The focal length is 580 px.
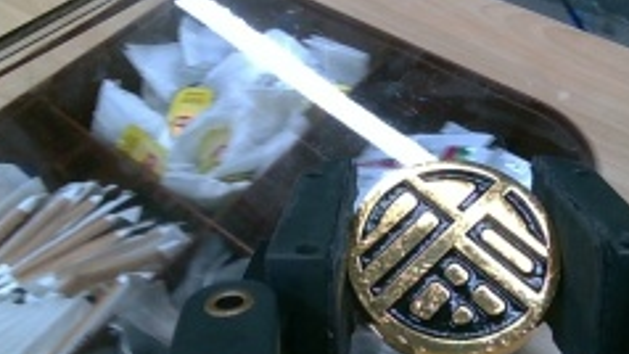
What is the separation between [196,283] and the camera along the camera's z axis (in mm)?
234

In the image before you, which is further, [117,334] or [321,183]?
[117,334]

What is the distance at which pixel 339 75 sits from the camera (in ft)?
1.010

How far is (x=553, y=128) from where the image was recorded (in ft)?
0.790

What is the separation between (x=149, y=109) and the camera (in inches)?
12.05

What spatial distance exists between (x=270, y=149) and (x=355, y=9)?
0.177 metres

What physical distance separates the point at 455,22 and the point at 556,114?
161mm

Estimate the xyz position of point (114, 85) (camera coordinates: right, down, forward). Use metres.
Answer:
(-0.103, -0.048, 0.317)

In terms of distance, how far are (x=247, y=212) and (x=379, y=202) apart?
6.74 inches

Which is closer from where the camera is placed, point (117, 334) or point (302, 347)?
point (302, 347)

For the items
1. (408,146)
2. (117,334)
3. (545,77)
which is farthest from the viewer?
(545,77)

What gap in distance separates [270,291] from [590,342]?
0.042m

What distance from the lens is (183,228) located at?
0.250 meters

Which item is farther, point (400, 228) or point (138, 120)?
point (138, 120)

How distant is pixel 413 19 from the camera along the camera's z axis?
1.275ft

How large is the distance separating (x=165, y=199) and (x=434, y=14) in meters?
0.227

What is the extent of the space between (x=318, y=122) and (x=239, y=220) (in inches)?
2.40

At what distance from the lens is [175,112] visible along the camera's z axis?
30.6 centimetres

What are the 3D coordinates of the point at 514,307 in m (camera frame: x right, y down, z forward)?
(0.029, 0.019, 0.081)

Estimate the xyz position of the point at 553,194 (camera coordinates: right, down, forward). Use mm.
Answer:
(37, 3, 86)

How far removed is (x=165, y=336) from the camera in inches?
8.77

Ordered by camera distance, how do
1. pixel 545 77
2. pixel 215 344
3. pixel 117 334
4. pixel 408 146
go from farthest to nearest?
pixel 545 77
pixel 408 146
pixel 117 334
pixel 215 344

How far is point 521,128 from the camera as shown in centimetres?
25.3
